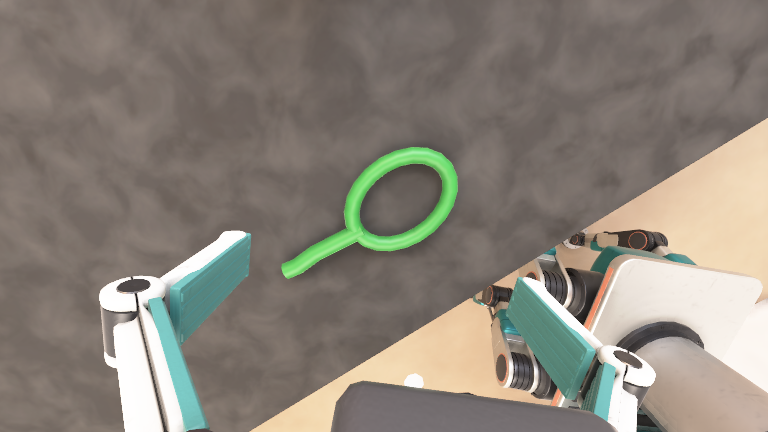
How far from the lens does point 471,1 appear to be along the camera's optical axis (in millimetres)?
274

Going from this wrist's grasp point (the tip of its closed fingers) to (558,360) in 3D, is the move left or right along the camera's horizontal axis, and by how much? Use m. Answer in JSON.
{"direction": "right", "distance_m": 0.072}

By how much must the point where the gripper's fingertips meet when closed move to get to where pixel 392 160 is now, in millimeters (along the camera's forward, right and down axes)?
(125, 8, -85)

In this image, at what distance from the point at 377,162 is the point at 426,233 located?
8.8 cm

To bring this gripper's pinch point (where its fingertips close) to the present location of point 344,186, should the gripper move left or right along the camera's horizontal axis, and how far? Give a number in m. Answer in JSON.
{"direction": "left", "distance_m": 0.040}

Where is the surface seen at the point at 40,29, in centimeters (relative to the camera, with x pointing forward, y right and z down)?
(26.7, -29.6, -16.1)

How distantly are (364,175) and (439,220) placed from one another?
0.289ft

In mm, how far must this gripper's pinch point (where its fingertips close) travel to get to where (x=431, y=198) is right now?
169

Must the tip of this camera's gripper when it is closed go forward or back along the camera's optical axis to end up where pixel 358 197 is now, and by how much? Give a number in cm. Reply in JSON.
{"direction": "forward", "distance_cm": 13.3}

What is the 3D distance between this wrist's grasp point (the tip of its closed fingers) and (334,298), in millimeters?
201

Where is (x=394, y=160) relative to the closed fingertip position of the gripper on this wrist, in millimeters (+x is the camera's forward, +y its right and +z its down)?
(125, 10, -85)

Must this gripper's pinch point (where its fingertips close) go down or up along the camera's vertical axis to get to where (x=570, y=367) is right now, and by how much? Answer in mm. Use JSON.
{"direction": "down", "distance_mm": 28}

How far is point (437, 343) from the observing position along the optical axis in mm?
1264

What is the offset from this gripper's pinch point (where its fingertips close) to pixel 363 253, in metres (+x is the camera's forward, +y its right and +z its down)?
(0.169, -0.023, 0.009)

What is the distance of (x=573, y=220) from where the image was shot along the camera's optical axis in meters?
0.337

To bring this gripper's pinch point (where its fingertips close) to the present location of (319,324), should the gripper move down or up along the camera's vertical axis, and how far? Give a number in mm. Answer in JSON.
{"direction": "down", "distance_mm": 95}

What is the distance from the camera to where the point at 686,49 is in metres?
0.292

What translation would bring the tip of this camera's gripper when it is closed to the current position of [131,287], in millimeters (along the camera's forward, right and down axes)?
(-70, -82, -9)

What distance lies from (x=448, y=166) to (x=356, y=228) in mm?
109

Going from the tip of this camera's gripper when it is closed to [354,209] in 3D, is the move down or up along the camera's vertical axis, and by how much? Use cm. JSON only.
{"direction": "up", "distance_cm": 3.9}
